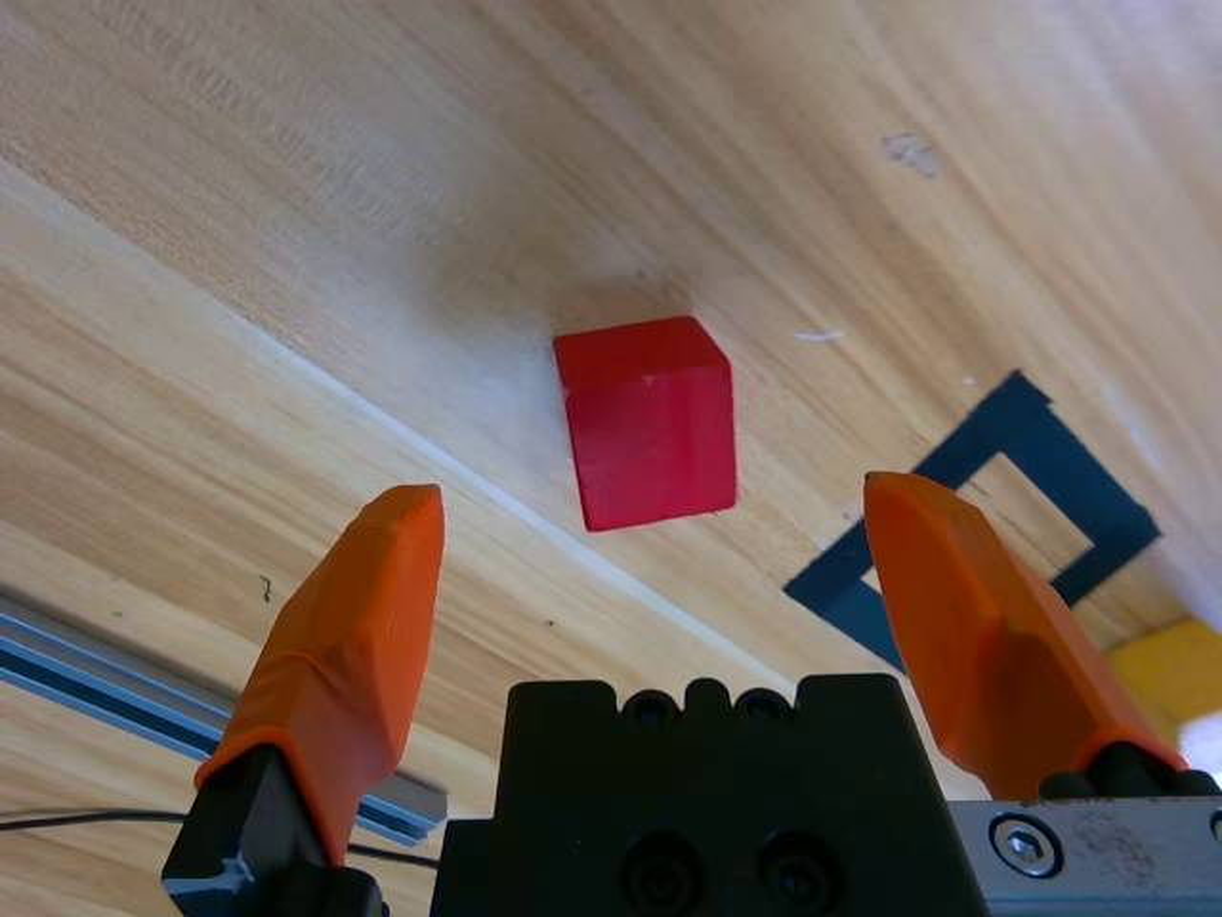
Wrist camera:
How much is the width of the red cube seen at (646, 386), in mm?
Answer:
39 millimeters, roughly.
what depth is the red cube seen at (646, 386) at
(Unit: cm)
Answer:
Somewhere near 17.3 centimeters.
